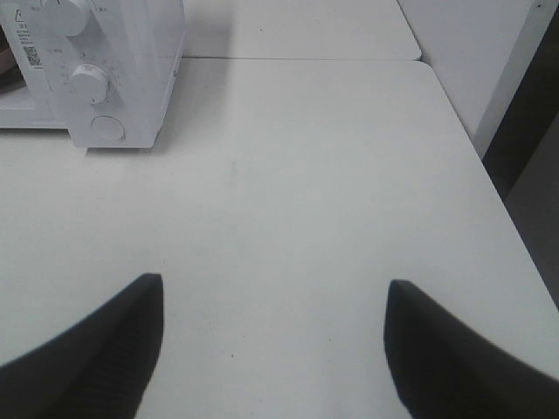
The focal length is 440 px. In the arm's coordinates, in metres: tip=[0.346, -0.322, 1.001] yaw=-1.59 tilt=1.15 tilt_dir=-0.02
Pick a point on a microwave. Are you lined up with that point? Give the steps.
Microwave: pixel (90, 65)
Spot straight below the gripper: below the picture
Offset right in the picture ≈ -0.178 m
Offset up in the picture ≈ 0.335 m
Picture right, in the arm's axes = (cos(yaw), sin(yaw)) = (cos(-1.59), sin(-1.59)) = (-0.019, -1.000)
Picture up, in the arm's axes = (-sin(yaw), cos(yaw)) = (1.000, -0.019)
Move = offset right · picture right + offset up · picture up = -0.178 · (-0.019, -1.000) + 0.335 · (1.000, -0.019) = (0.338, 0.172) m
Goal = tip + move = (0.346, -0.322) + (0.338, 0.172) = (0.684, -0.150) m
Distance to move = √(0.338² + 0.172²) = 0.379 m
Lined up (within 0.02 m)? 0.379 ≥ 0.02, so no
